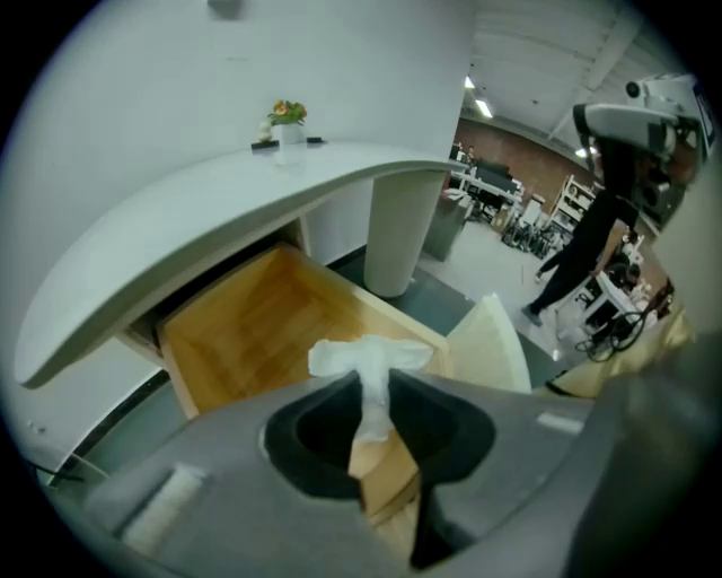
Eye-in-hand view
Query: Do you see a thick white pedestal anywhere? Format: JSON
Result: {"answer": true}
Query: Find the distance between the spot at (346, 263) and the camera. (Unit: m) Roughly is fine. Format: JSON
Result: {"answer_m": 1.07}
